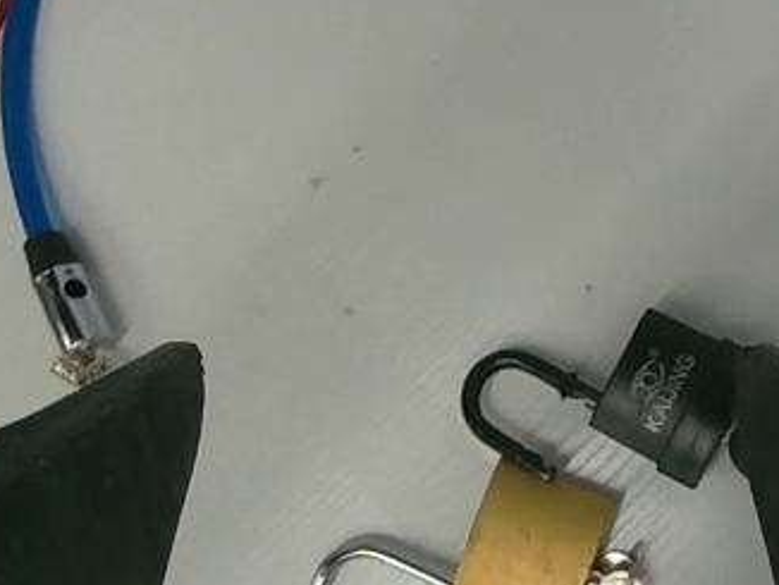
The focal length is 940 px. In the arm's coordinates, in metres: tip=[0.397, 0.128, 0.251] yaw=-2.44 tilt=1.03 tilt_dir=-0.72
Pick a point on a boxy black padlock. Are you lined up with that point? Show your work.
Boxy black padlock: pixel (667, 397)
Spot straight below the gripper: (612, 379)
Error right in the image ≈ 0.020 m
Error up in the image ≈ -0.007 m
Image right, in the arm's axes = (cos(yaw), sin(yaw)) = (cos(-2.44), sin(-2.44)) = (-0.764, -0.645)
Image up, in the arm's axes = (-sin(yaw), cos(yaw)) = (0.645, -0.764)
Move = error right · image right + error up · image up = 0.020 · (-0.764, -0.645) + (-0.007) · (0.645, -0.764) = (-0.020, -0.008) m
Goal = tip + move = (0.397, 0.128) + (-0.020, -0.008) = (0.377, 0.120) m
Length of the move = √((-0.020)² + (-0.008)²) = 0.022 m
Lined up (within 0.02 m)? 0.022 ≥ 0.02, so no
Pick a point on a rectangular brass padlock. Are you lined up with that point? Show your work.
Rectangular brass padlock: pixel (541, 533)
Spot straight below the gripper: (612, 379)
Error right in the image ≈ -0.030 m
Error up in the image ≈ -0.060 m
Image right, in the arm's axes = (cos(yaw), sin(yaw)) = (cos(-2.44), sin(-2.44)) = (-0.764, -0.645)
Image up, in the arm's axes = (-sin(yaw), cos(yaw)) = (0.645, -0.764)
Move = error right · image right + error up · image up = -0.030 · (-0.764, -0.645) + (-0.060) · (0.645, -0.764) = (-0.016, 0.065) m
Goal = tip + move = (0.397, 0.128) + (-0.016, 0.065) = (0.381, 0.193) m
Length of the move = √((-0.016)² + 0.065²) = 0.067 m
Lined up (within 0.02 m)? 0.067 ≥ 0.02, so no
